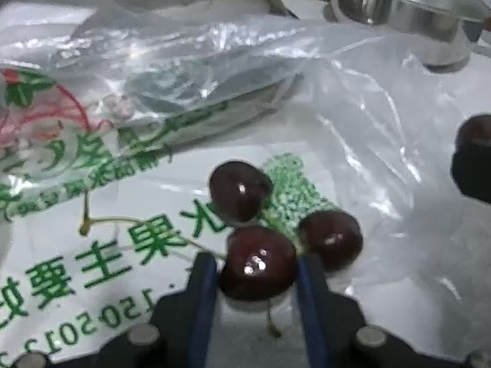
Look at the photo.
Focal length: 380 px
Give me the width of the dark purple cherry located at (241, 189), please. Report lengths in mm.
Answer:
27
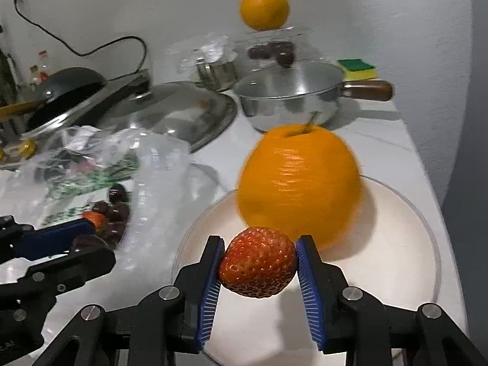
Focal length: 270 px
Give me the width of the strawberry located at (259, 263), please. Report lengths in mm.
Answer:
30
